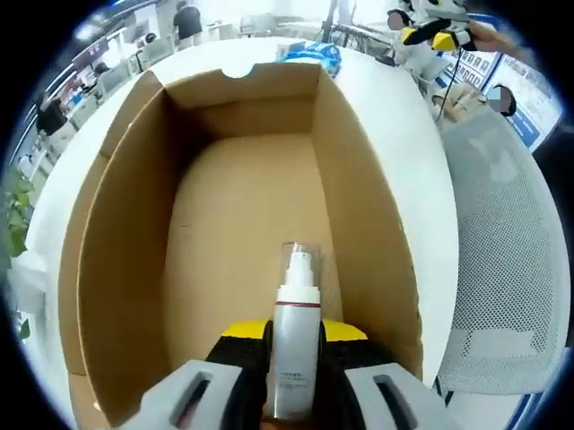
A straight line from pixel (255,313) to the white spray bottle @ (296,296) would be 46 mm long.
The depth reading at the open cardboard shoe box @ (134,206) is 102 mm.
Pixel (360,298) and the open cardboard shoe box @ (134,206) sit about 168 mm from each other.
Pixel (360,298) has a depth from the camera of 104 mm.
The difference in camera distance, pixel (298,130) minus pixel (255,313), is 59 mm.
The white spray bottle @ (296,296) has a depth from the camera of 103 mm.
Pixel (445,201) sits 188 mm from the camera.
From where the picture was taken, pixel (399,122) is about 241 mm away.
